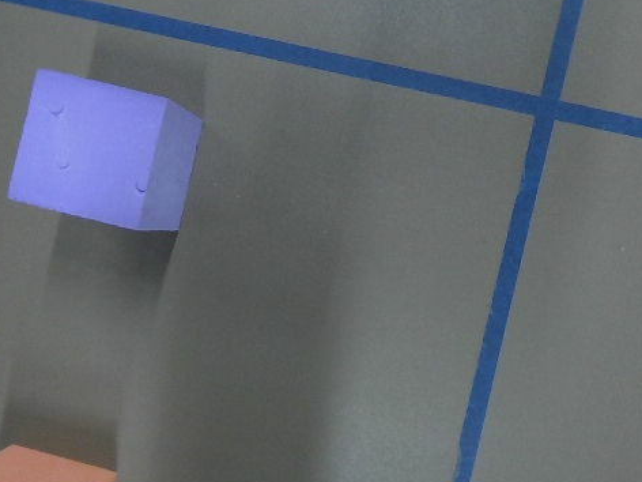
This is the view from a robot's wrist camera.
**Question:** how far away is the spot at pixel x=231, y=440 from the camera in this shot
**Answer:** The camera sees the spot at pixel x=231, y=440 at a depth of 33.5 centimeters.

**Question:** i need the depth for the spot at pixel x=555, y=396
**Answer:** From the lens, the spot at pixel x=555, y=396 is about 32.3 centimeters away.

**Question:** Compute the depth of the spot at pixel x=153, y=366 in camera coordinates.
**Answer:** The distance between the lens and the spot at pixel x=153, y=366 is 33.8 centimeters.

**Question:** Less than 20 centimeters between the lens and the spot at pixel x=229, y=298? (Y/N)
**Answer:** N.

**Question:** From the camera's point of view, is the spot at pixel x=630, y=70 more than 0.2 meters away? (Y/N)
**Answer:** Y.

